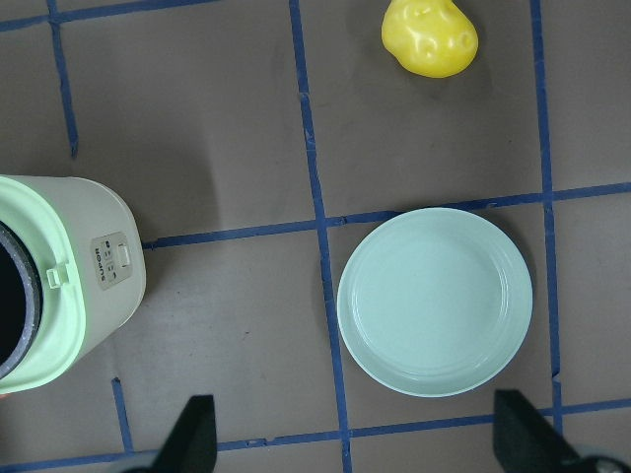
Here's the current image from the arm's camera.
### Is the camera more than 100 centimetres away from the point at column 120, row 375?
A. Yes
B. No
B. No

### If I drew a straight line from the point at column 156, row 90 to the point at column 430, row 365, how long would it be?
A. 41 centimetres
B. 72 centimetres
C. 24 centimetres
A. 41 centimetres

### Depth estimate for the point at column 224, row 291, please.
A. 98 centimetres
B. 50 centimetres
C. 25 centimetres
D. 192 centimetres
B. 50 centimetres

